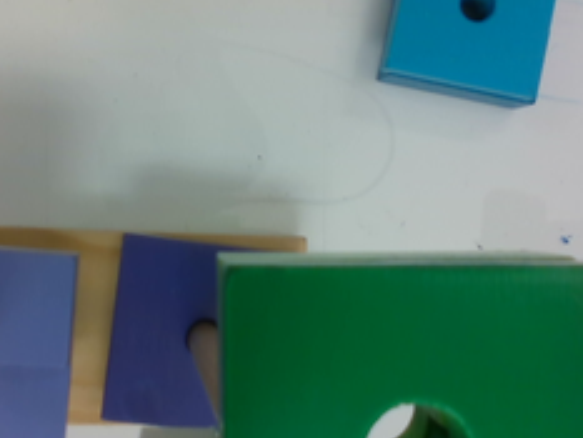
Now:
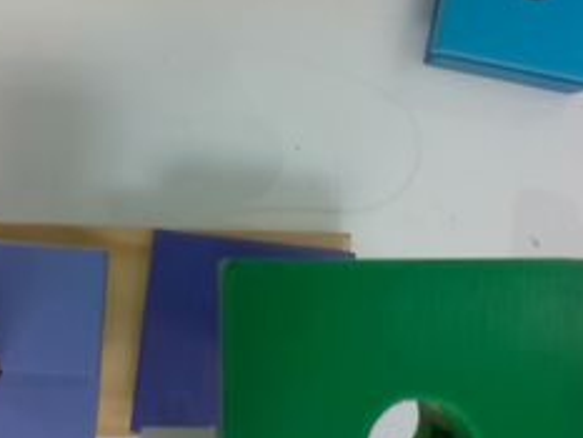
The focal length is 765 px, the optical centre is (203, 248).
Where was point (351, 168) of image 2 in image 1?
[309, 177]
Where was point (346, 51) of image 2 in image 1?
[305, 68]
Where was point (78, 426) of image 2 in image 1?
[50, 413]
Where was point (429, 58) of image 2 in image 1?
[380, 76]
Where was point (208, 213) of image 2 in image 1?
[177, 218]
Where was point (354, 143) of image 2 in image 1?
[312, 154]
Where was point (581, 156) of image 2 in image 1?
[523, 166]
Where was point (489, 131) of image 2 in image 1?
[437, 143]
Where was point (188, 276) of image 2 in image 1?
[155, 276]
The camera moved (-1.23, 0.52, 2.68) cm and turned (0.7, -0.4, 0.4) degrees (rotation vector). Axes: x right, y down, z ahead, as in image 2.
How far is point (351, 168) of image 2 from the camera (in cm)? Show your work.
Same point in image 1: (309, 177)
Lens distortion: small
With the camera's turn undone = (309, 177) rotated by (-0.7, 0.4, -0.4) degrees = (314, 186)
Shift in x = 314 - 351 = -37 px
Pixels from centre = 314 - 203 = 111 px
Depth = (focal length × move right - pixels from centre × move ahead) / shift = (765 × (-1.23) - 111 × 2.68) / (-37) = (-940.95 - 297.48) / (-37) = -1238.43 / (-37) = 33.5 cm
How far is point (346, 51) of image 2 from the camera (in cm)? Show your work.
Same point in image 1: (305, 68)
Lens distortion: small
With the camera's turn undone = (305, 68) rotated by (-0.7, 0.4, -0.4) degrees = (309, 77)
Shift in x = 309 - 346 = -37 px
Pixels from centre = 309 - 203 = 106 px
Depth = (focal length × move right - pixels from centre × move ahead) / shift = (765 × (-1.23) - 106 × 2.68) / (-37) = (-940.95 - 284.08) / (-37) = -1225.03 / (-37) = 33.1 cm
